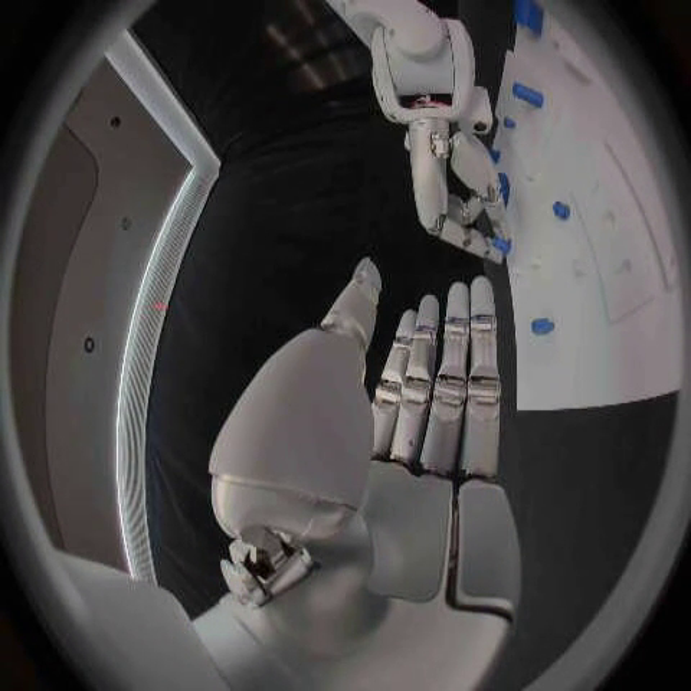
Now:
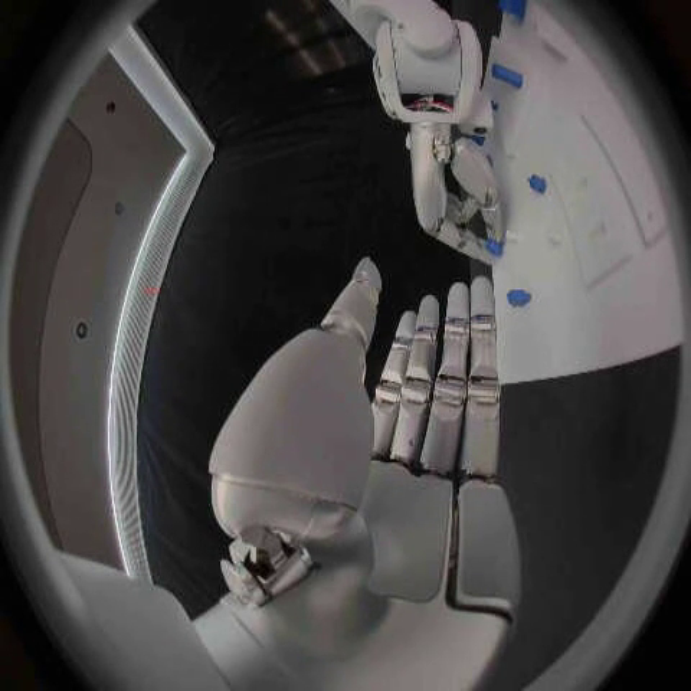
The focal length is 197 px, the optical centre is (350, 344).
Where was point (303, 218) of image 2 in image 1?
[310, 232]
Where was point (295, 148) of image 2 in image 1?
[301, 162]
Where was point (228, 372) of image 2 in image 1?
[236, 389]
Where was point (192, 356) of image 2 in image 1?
[200, 372]
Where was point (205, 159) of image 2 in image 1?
[211, 174]
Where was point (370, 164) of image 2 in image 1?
[376, 177]
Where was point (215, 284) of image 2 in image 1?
[222, 300]
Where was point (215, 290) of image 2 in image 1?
[222, 305]
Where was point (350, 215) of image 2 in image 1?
[358, 229]
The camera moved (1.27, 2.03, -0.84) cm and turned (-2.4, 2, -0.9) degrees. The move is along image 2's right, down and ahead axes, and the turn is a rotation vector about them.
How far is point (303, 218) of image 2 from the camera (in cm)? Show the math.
Match in image 1: (310, 232)
Lens distortion: too large to triangulate
Estimated depth: about 90.0 cm
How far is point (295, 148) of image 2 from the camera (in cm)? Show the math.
Match in image 1: (301, 162)
Lens distortion: too large to triangulate
Estimated depth: about 102.5 cm
